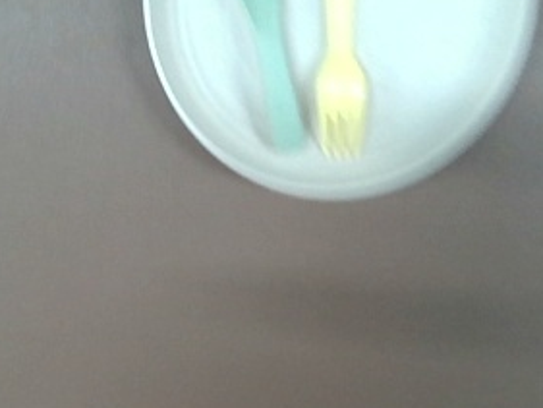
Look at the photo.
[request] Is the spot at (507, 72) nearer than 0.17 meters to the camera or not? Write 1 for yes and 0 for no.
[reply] 0
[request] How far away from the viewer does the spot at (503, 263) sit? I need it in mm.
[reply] About 450 millimeters.
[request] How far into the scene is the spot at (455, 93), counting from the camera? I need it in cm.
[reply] The depth is 43.1 centimeters.
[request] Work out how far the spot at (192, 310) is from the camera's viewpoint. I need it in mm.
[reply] It's roughly 442 millimeters from the lens.
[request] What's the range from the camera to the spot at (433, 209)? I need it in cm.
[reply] Roughly 44.3 centimeters from the viewpoint.
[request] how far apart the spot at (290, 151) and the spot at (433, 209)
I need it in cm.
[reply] I'd say 9.1 centimeters.
